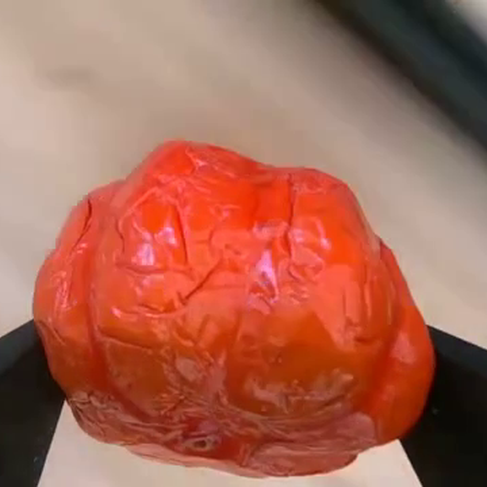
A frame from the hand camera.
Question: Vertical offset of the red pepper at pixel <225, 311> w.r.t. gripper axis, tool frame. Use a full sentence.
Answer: The up/down offset of the red pepper at pixel <225, 311> from the tool axis, in the gripper frame, is 0.9 inches up.

